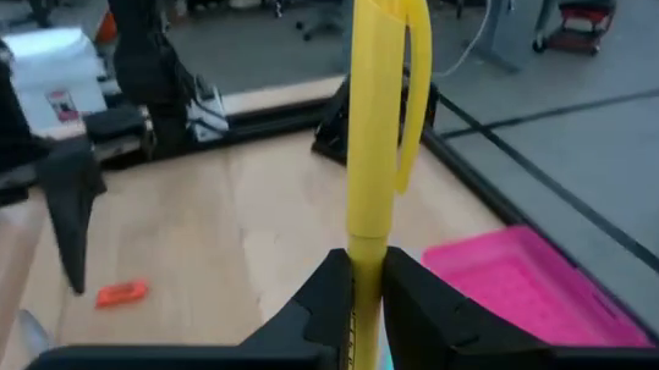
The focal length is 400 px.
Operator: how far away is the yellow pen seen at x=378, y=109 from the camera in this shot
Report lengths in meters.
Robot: 0.085m
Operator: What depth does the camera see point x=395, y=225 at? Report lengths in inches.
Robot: 18.8in
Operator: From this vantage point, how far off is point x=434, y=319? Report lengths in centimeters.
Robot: 6.6cm
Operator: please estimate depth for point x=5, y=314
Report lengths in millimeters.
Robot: 386mm
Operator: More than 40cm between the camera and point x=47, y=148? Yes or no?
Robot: no
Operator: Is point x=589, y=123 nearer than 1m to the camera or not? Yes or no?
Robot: no
